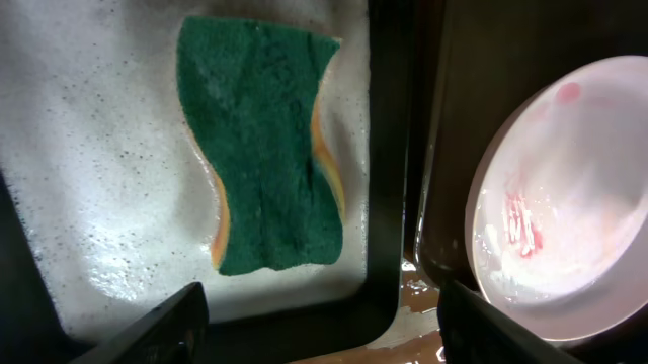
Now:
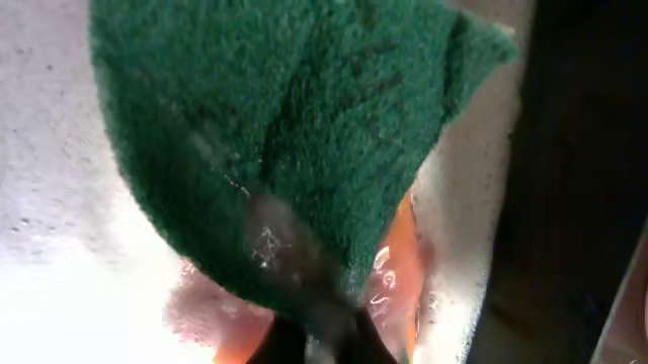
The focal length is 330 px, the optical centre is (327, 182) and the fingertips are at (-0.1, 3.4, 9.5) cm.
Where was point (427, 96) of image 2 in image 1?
[304, 65]
